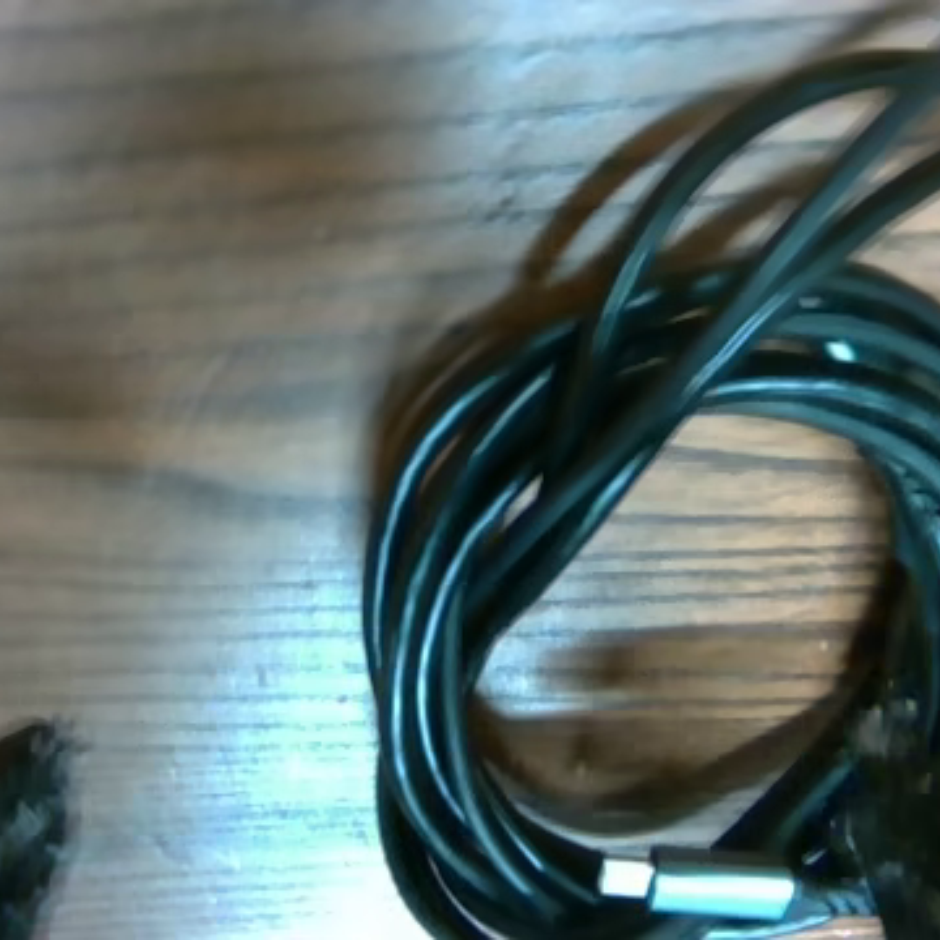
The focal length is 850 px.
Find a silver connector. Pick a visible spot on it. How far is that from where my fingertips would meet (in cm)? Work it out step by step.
Where the fingertips would meet: at (461, 772), depth ≈ 9.5 cm
Silver connector: at (695, 883), depth ≈ 13.5 cm
Forward = object depth - fingertip depth = 13.5 - 9.5 = 4.0 cm
Right of the fingertips ≈ 3.7 cm
Down from the fingertips ≈ 3.2 cm
Total distance = sqrt(forward^2 + right^2 + down^2) = sqrt(4.0^2 + 3.7^2 + 3.2^2) = 6.3 cm
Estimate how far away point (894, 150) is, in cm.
11.9
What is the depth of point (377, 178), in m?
0.113
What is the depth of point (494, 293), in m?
0.120
